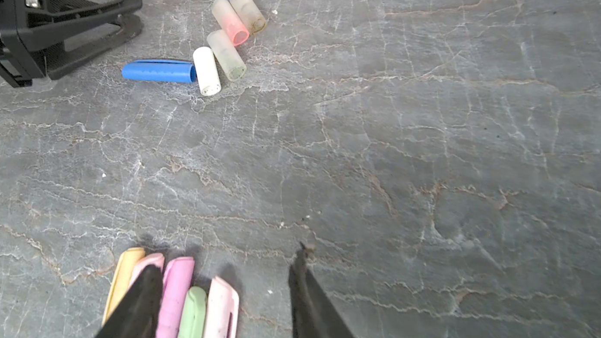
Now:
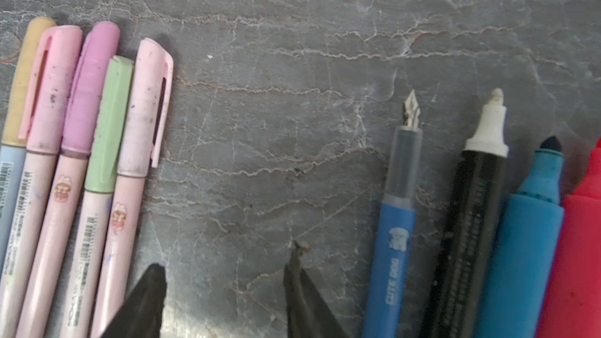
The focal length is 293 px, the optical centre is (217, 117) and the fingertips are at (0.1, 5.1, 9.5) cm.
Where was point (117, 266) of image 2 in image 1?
out of view
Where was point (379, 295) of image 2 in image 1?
out of view
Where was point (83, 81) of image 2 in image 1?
[164, 315]
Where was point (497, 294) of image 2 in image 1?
out of view
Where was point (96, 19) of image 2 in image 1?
[174, 242]
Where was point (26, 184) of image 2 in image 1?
out of view
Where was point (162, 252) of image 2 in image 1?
out of view
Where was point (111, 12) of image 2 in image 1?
[187, 237]
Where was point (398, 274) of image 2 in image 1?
out of view
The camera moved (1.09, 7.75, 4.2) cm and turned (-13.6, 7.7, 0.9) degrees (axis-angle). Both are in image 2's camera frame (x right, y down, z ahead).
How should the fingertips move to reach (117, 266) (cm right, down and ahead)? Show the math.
Same point in image 1: out of view, so can't triangulate
Estimated depth: about 12.6 cm
Right of the camera: about -4.3 cm
Down from the camera: about 6.0 cm
Offset = (right, down, depth) - fingertips = (-4.3, 6.0, 12.6) - (0.1, 5.1, 9.5) = (-4.4, 0.9, 3.1) cm
Would closing now pinch that exact spot? no
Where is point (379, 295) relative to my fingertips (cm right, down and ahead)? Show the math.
Same point in image 1: out of view, so can't triangulate
Estimated depth: about 11.2 cm
Right of the camera: about 6.2 cm
Down from the camera: about 6.4 cm
Offset = (right, down, depth) - fingertips = (6.2, 6.4, 11.2) - (0.1, 5.1, 9.5) = (6.1, 1.3, 1.7) cm
Would closing now pinch that exact spot? no
